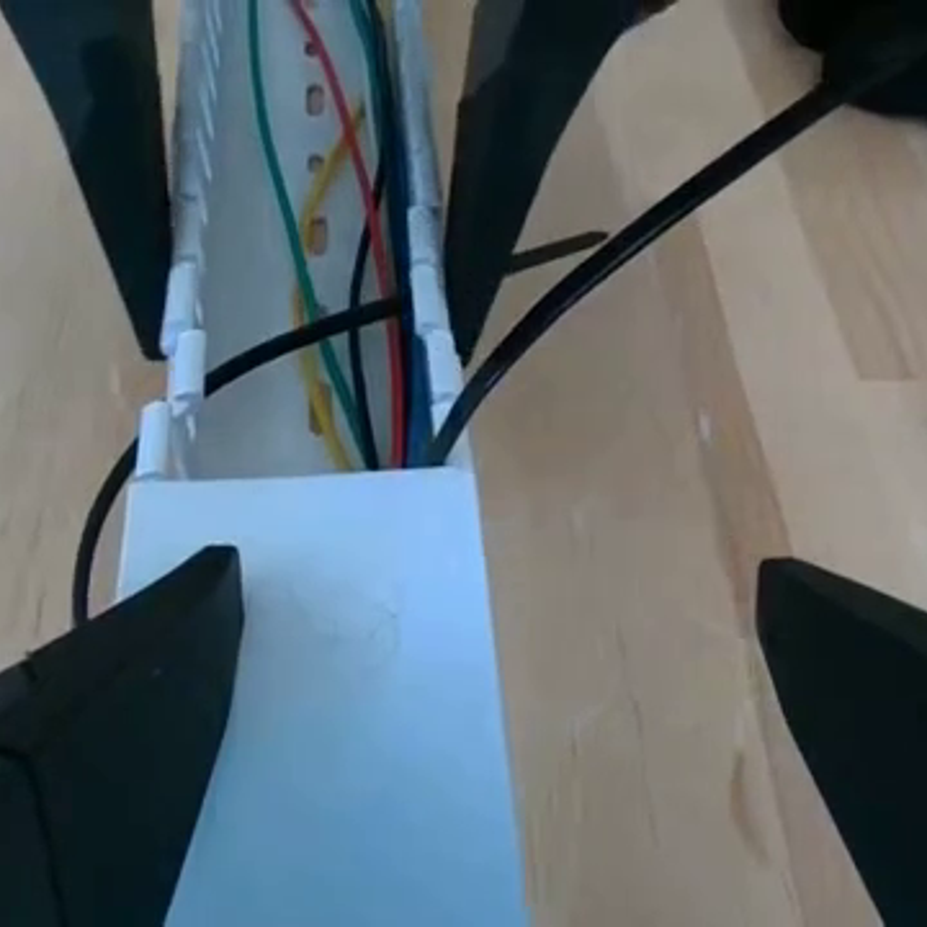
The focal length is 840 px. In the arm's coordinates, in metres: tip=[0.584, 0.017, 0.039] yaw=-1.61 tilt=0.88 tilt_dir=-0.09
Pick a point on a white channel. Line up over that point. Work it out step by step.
White channel: at (328, 673)
Where the gripper would land: (478, 699)
Gap right in the image ~ -0.023 m
Gap up in the image ~ -0.012 m (as if seen from straight overhead; perspective puts the point's pixel above the landing spot)
Image right, in the arm's axes = (cos(yaw), sin(yaw)) = (cos(-1.61), sin(-1.61)) = (-0.039, -0.999)
Image up, in the arm's axes = (-sin(yaw), cos(yaw)) = (0.999, -0.039)
Move = gap right * image right + gap up * image up = -0.023 * (-0.039, -0.999) + (-0.012) * (0.999, -0.039) = (-0.011, 0.023) m
Target = tip + move = (0.584, 0.017) + (-0.011, 0.023) = (0.573, 0.040) m
Distance to move = sqrt((-0.011)**2 + 0.023**2) = 0.025 m
Lined up to begin with (within 0.02 m)? 0.025 >= 0.02, so no
